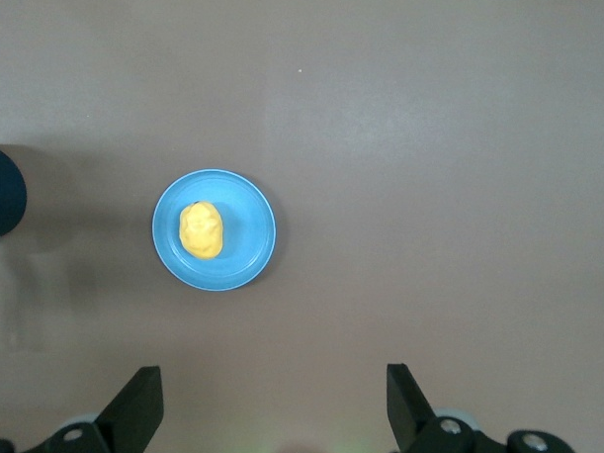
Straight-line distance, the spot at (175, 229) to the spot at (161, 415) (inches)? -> 19.8 inches.
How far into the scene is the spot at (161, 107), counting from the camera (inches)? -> 23.7 inches.
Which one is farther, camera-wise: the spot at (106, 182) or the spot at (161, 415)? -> The spot at (106, 182).
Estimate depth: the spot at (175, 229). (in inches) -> 24.5 inches.
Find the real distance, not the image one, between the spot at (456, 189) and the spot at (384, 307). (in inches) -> 9.1 inches.
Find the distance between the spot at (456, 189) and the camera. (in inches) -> 24.6 inches.
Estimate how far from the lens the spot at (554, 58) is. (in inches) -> 23.3 inches.
